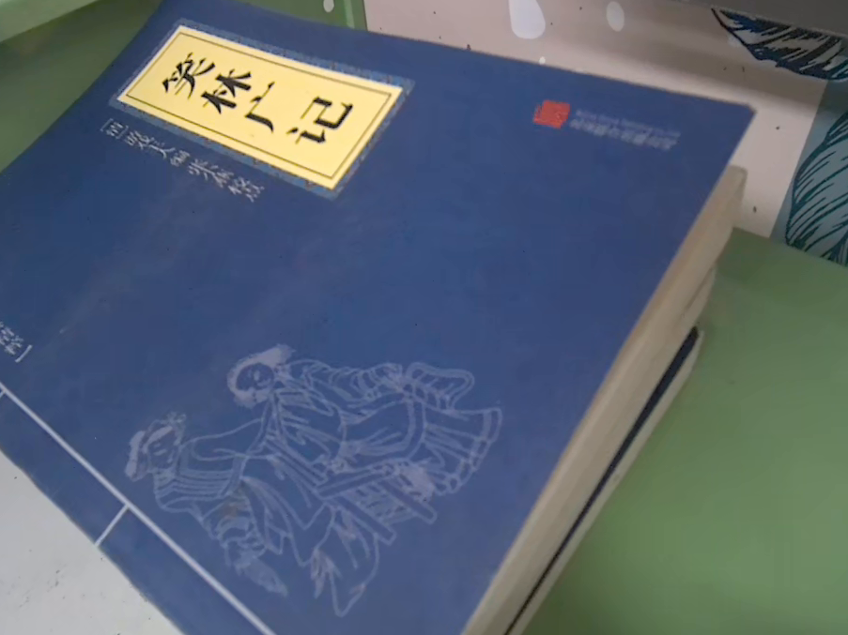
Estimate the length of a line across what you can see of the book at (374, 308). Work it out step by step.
Physical size ≈ 13.6 cm
Edges: (118, 566), (603, 79)
Apparent size = √((603 - 118)² + (566 - 79)²) = 687 px
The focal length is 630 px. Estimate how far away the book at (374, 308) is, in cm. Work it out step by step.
Distance from the camera = focal length × physical size / apparent size = 630 × 13.6 / 687 = 12.5 cm
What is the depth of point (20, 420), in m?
0.142
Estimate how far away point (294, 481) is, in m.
0.118
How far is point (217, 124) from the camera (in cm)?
17.2
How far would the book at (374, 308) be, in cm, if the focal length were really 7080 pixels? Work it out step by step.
Distance from the camera = focal length × physical size / apparent size = 7080 × 13.6 / 687 = 140.2 cm
